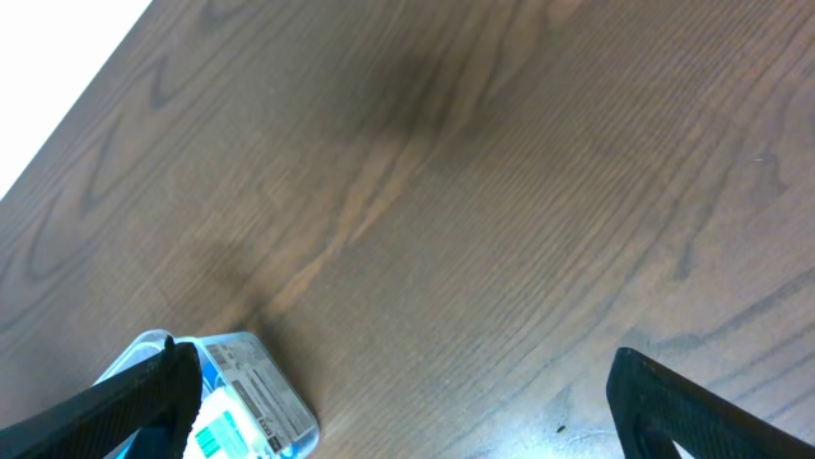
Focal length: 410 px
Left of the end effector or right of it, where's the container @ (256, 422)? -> left
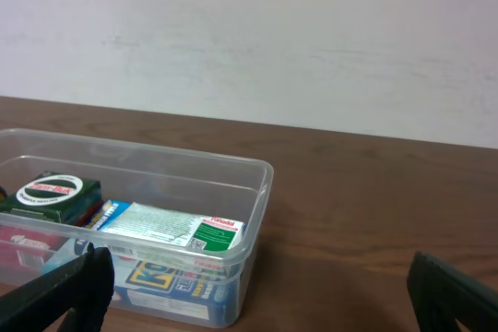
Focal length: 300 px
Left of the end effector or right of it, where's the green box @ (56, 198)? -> left
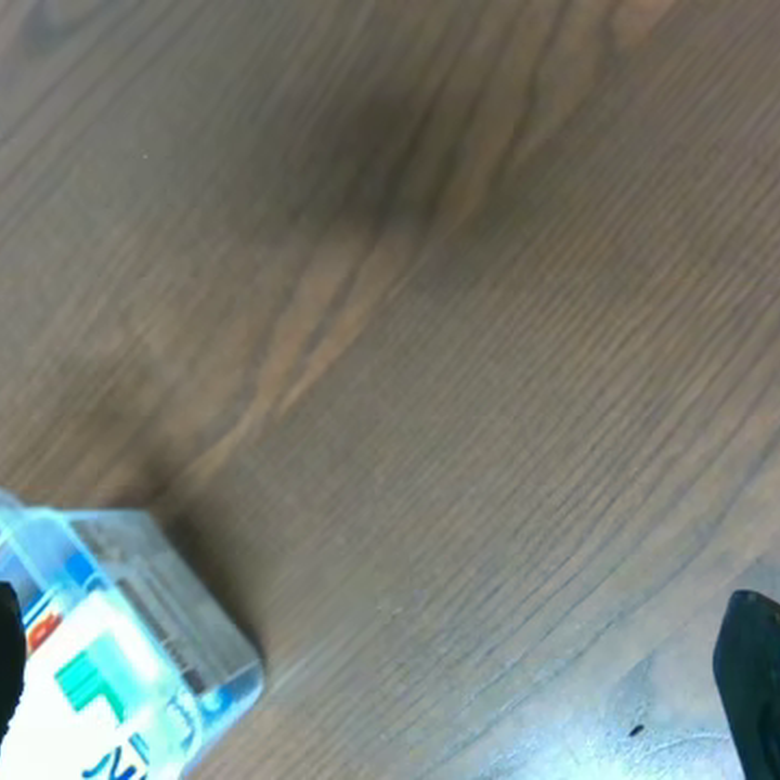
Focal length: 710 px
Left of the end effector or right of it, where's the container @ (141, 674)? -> left
